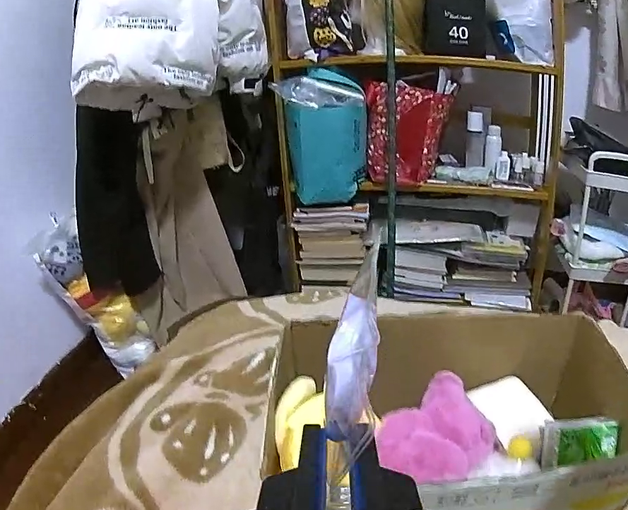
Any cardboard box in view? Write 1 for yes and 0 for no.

1

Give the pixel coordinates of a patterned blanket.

(174, 429)

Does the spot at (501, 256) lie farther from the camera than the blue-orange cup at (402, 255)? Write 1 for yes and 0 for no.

I'd need a view that shows the blue-orange cup, and this one doesn't.

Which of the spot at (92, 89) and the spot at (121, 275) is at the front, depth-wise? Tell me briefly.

The spot at (92, 89) is closer.

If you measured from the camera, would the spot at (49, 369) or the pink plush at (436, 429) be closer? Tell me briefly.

the pink plush at (436, 429)

